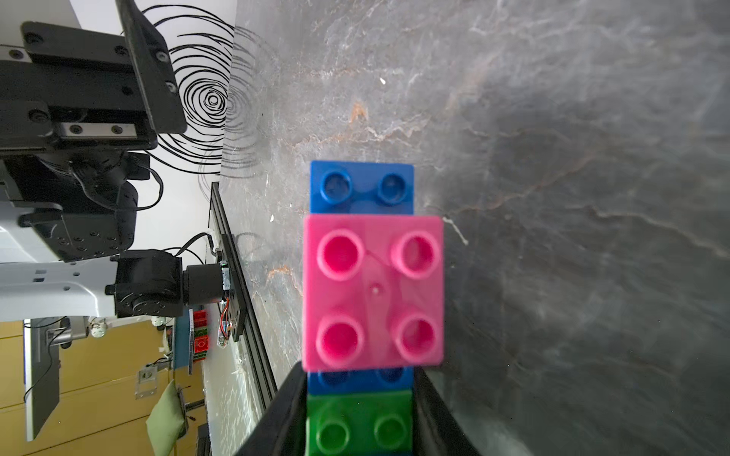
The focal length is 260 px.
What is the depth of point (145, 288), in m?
0.342
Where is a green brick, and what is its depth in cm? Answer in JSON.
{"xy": [353, 423], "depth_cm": 7.5}
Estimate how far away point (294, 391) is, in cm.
7.6
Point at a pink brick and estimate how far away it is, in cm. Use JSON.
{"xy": [373, 258], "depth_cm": 6.8}
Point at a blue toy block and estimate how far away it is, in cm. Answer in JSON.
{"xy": [351, 187], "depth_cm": 7.7}
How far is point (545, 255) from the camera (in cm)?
8.3
